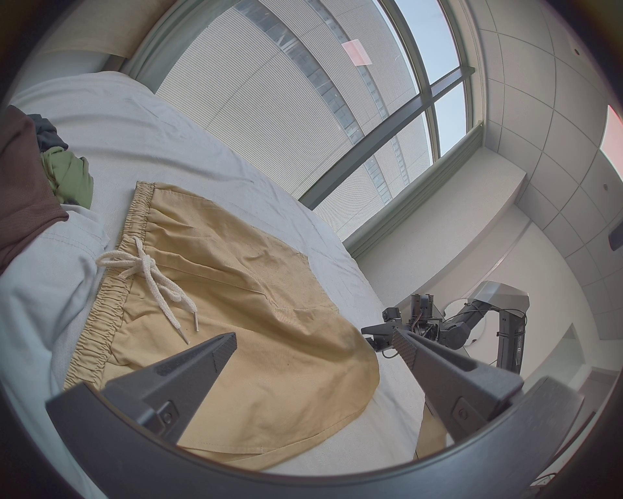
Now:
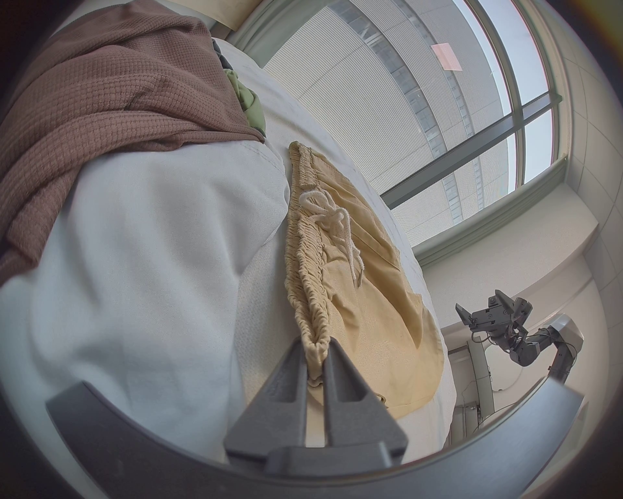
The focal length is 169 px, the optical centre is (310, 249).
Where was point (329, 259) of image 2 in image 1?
[132, 318]
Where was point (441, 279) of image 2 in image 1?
[378, 264]
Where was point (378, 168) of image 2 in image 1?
[291, 172]
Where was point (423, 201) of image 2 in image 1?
[344, 194]
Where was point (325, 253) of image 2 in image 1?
[126, 313]
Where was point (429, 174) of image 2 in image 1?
[344, 168]
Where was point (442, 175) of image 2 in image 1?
[356, 165]
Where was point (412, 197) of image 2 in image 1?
[332, 193]
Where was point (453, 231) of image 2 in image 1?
[381, 215]
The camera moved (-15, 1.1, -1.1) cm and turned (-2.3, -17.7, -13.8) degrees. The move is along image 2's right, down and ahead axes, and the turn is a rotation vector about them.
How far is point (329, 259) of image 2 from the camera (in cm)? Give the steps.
In image 1: (132, 318)
Lens distortion: too large to triangulate
Depth by eye ≈ 15.6 cm
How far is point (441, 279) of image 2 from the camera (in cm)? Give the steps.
In image 1: (378, 264)
Lens distortion: too large to triangulate
Depth by eye ≈ 172.9 cm
